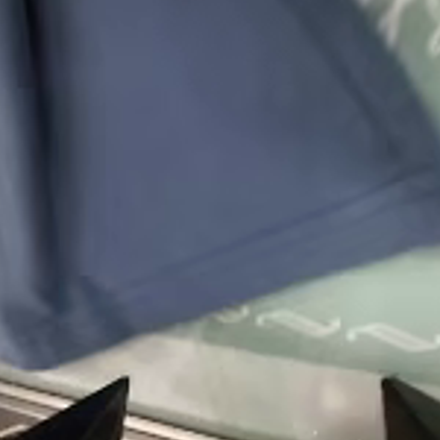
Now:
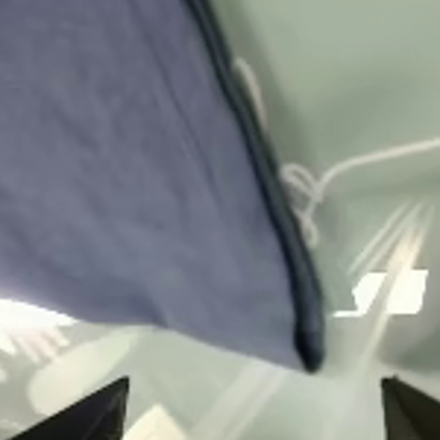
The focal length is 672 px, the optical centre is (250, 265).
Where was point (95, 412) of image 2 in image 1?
on the gripper
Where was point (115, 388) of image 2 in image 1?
on the gripper
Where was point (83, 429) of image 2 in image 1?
on the gripper
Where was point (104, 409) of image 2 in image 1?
on the gripper
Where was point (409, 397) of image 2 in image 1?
on the gripper
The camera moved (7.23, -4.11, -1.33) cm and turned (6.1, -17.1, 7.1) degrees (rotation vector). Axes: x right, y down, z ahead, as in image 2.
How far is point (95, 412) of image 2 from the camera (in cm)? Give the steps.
In image 1: it moves with the camera, so can't triangulate
Depth by eye ≈ 16.5 cm
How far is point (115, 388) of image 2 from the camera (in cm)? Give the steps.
In image 1: it moves with the camera, so can't triangulate
Depth by eye ≈ 18.4 cm
